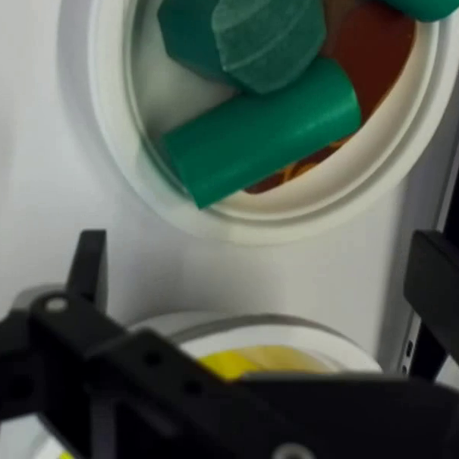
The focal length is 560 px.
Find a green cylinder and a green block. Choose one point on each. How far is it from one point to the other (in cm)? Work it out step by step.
Green cylinder: pixel (256, 133), depth ≈ 18.4 cm
Green block: pixel (240, 14), depth ≈ 15.9 cm
Difference in the image plane ≈ 3.3 cm
Depth difference = 18.4 − 15.9 = 2.5 cm
Total distance = √(difference in the image plane² + depth difference²) = √(3.3² + 2.5²) = 4.1 cm
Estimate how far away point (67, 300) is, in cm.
11.8
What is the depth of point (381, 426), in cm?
8.5
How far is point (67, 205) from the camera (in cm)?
20.2
